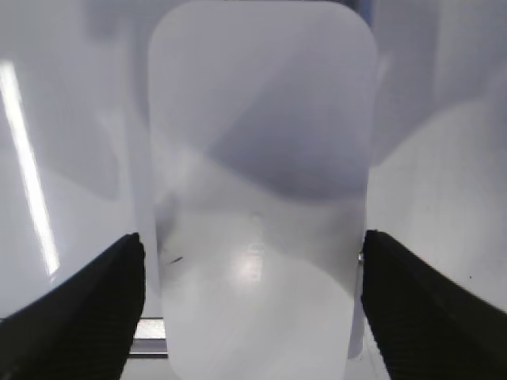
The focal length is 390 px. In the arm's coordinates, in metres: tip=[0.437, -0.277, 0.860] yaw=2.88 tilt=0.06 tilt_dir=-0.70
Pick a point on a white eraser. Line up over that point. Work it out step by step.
White eraser: at (262, 198)
Where the gripper would land: (251, 257)
Error right in the image ~ 0.003 m
Error up in the image ~ 0.020 m
Image right, in the arm's axes = (cos(yaw), sin(yaw)) = (cos(2.88), sin(2.88)) = (-0.966, 0.259)
Image up, in the arm's axes = (-sin(yaw), cos(yaw)) = (-0.259, -0.966)
Move = error right * image right + error up * image up = 0.003 * (-0.966, 0.259) + 0.020 * (-0.259, -0.966) = (-0.008, -0.019) m
New position = tip + move = (0.437, -0.277) + (-0.008, -0.019) = (0.429, -0.296) m
Length of the move = sqrt((-0.008)**2 + (-0.019)**2) = 0.021 m
Already lined up (within 0.02 m)? 0.021 >= 0.02, so no
